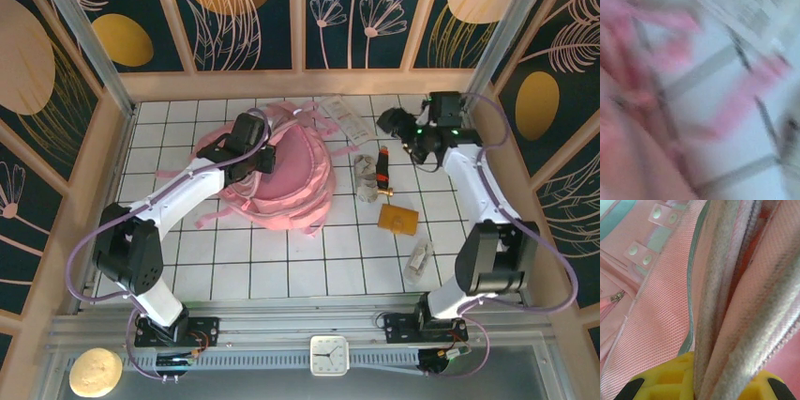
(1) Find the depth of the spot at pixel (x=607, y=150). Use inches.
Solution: That's 12.8 inches.
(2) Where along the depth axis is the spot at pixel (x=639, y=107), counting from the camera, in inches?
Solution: The camera is 16.3 inches from the spot at pixel (x=639, y=107).
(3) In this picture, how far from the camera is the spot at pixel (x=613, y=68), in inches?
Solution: 16.6 inches, roughly.
